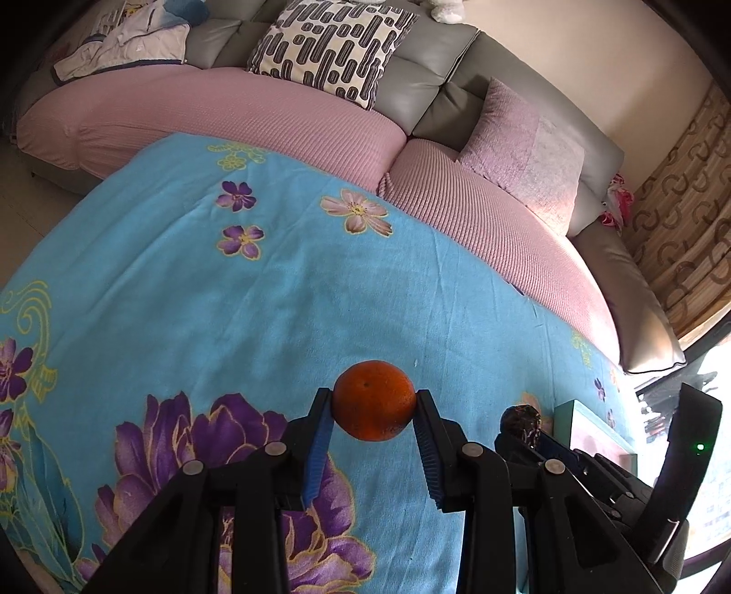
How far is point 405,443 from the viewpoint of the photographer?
0.191 m

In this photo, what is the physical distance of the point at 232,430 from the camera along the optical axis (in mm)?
145

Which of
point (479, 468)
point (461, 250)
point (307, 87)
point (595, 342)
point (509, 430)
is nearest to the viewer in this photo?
point (479, 468)

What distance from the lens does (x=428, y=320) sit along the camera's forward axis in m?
0.265

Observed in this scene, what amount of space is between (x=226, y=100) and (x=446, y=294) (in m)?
0.531

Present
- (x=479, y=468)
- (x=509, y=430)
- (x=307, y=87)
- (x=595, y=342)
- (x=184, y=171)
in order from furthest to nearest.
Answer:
(x=307, y=87) → (x=595, y=342) → (x=184, y=171) → (x=509, y=430) → (x=479, y=468)

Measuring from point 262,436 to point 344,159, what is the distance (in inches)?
16.29

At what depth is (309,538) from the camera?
0.422 feet

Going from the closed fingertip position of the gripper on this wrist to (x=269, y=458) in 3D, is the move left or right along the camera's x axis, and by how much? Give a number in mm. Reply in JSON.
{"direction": "left", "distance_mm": 28}

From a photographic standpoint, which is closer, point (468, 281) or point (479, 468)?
point (479, 468)

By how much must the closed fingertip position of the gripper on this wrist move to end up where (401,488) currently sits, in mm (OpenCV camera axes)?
(22, 81, 40)

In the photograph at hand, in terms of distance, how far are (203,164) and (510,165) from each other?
0.692m

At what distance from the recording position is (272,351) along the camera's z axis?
0.185 m

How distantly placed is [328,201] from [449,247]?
0.533 ft

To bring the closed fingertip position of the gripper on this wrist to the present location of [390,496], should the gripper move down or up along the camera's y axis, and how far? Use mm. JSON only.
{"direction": "down", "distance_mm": 84}

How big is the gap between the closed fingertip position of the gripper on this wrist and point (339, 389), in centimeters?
2.4

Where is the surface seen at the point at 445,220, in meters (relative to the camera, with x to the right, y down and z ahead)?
(0.121, -0.165, 0.420)

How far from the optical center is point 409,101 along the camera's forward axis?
25.94 inches

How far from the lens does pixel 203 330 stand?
16.8cm

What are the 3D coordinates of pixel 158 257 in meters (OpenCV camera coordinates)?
(-0.168, -0.052, 0.172)

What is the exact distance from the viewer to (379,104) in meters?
0.650

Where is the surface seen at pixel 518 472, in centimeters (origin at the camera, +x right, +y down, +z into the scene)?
(4.5, 4.6, 6.8)

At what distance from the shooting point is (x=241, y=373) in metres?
0.167

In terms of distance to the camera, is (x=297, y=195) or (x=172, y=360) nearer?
(x=172, y=360)

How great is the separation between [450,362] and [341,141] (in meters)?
0.410

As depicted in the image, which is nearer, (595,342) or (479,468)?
(479,468)

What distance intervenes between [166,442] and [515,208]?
74.8 centimetres
